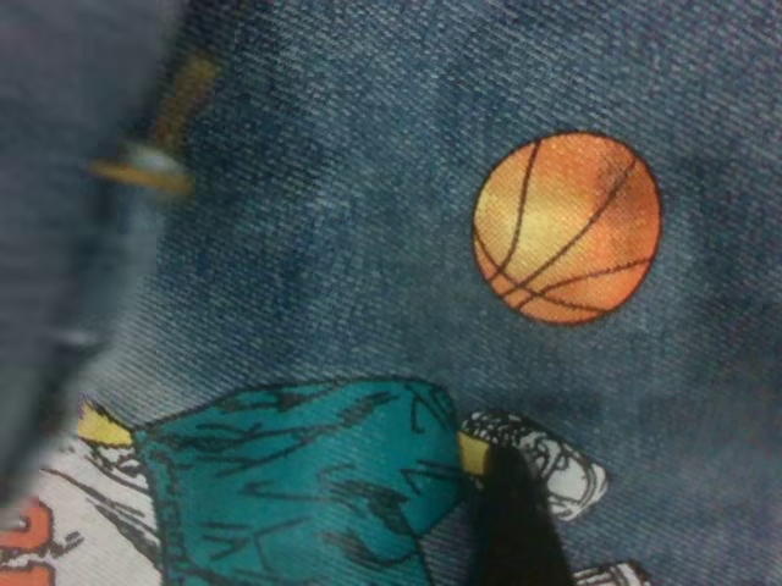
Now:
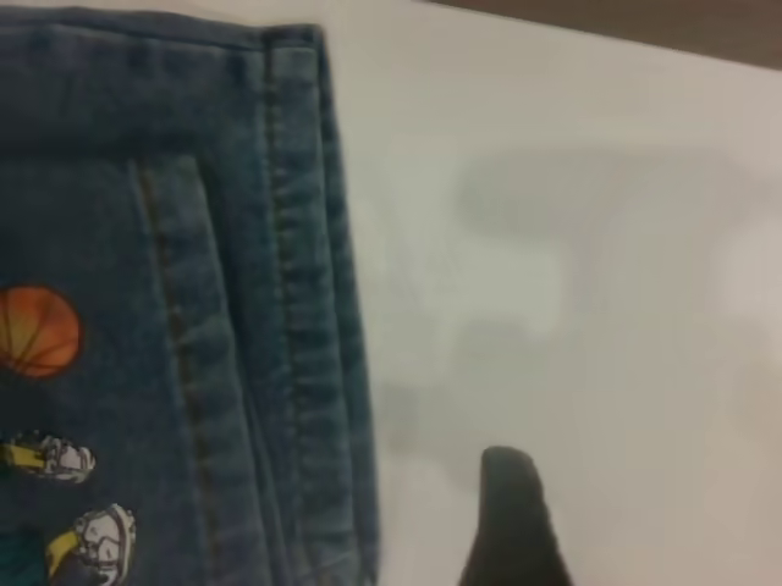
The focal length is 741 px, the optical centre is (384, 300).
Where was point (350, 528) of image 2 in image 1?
on the gripper
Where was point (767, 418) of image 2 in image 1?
out of view
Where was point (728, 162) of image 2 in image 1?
out of view
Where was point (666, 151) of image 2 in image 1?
out of view
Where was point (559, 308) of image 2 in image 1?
out of view
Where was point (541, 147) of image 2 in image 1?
out of view
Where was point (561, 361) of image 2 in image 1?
out of view
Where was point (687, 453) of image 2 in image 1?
out of view
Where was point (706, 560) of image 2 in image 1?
out of view
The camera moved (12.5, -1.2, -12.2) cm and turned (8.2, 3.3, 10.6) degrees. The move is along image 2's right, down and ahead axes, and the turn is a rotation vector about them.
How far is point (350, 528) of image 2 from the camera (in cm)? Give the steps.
Same point in image 1: it moves with the camera, so can't triangulate
Depth ≈ 9.7 cm
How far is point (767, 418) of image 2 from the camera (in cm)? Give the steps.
Same point in image 1: out of view, so can't triangulate
Depth ≈ 26.3 cm
